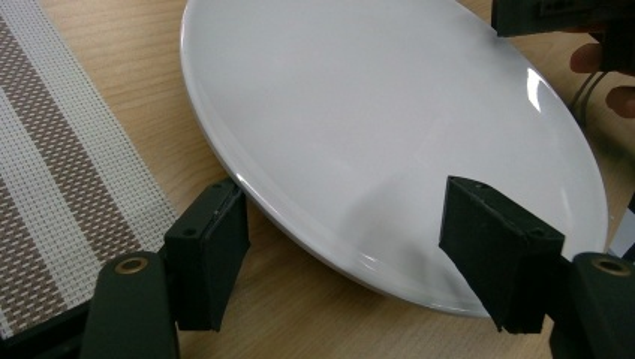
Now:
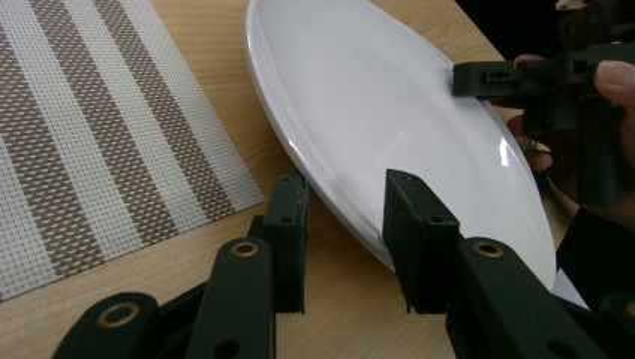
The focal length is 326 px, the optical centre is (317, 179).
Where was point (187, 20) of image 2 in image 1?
[98, 27]
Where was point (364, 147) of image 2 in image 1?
[327, 146]
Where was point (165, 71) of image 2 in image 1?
[63, 97]
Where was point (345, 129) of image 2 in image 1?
[298, 128]
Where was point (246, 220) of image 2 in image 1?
hidden
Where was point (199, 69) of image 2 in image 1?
[111, 86]
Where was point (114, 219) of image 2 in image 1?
out of view
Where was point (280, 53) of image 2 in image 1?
[193, 48]
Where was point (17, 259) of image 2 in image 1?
out of view
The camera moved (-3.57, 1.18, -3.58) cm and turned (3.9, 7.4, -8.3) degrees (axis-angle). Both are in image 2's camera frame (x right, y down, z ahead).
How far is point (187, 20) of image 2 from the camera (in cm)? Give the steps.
Same point in image 1: (98, 27)
Lens distortion: small
With the camera's turn undone = (98, 27) rotated by (-3.9, -7.4, 8.3) degrees = (65, 5)
Shift in x = 65 - 187 = -122 px
Pixels from centre = 65 - 317 = -252 px
Depth = (focal length * move right - pixels from centre * move ahead) / shift = (326 * (-3.57) - (-252) * (-3.58)) / (-122) = (-1163.82 - 902.16) / (-122) = -2065.98 / (-122) = 16.9 cm
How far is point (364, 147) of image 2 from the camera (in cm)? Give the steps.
Same point in image 1: (327, 146)
Lens distortion: small
With the camera's turn undone = (327, 146) rotated by (-3.9, -7.4, 8.3) degrees = (288, 167)
Shift in x = 288 - 364 = -76 px
Pixels from centre = 288 - 317 = -29 px
Depth = (focal length * move right - pixels from centre * move ahead) / shift = (326 * (-3.57) - (-29) * (-3.58)) / (-76) = (-1163.82 - 103.82) / (-76) = -1267.64 / (-76) = 16.7 cm
